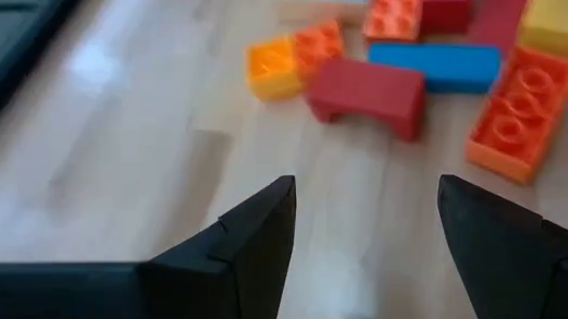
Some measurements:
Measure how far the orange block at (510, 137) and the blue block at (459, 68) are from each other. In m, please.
0.050 meters
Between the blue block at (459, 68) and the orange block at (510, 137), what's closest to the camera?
the orange block
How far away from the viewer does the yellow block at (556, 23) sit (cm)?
18.0 centimeters
